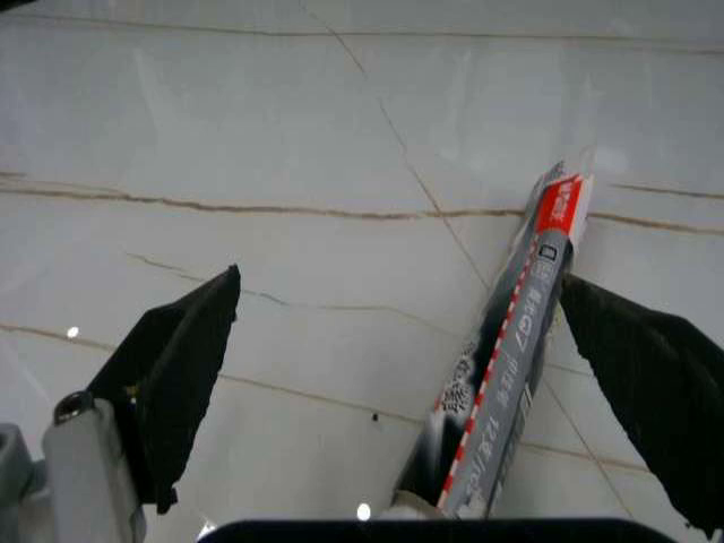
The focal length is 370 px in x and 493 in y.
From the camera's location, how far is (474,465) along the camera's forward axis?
0.119 m

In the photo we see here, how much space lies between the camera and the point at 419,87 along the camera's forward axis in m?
0.351

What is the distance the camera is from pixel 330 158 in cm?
28.7

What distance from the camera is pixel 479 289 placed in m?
0.196

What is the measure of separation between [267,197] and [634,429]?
0.229m

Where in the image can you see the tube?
[509,350]

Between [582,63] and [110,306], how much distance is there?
1.387ft

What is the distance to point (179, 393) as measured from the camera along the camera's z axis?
0.083 meters

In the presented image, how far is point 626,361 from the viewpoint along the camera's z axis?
89 millimetres

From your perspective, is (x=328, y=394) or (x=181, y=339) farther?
(x=328, y=394)

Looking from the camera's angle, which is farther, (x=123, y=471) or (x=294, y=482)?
(x=294, y=482)

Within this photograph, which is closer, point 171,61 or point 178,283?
point 178,283

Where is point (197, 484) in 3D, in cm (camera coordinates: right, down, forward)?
(-6.5, 6.5, 14.6)

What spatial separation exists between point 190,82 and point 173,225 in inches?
8.30

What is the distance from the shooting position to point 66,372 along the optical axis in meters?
0.184

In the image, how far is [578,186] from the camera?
0.189 meters

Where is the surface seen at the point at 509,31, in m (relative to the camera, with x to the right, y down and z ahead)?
(0.173, -0.204, 0.422)

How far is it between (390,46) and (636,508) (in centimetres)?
39.2
